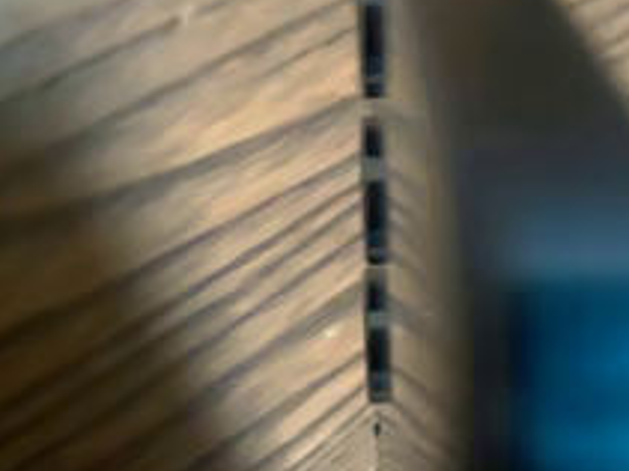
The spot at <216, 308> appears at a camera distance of 14.7 cm.
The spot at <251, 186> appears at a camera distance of 15.3 cm.
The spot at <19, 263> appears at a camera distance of 12.6 cm.
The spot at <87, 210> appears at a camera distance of 13.3 cm.
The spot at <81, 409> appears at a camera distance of 13.1 cm.
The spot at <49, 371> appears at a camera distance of 12.8 cm.
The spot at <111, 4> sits 13.7 cm from the camera.
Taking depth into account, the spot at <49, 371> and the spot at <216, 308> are 2.9 cm apart.
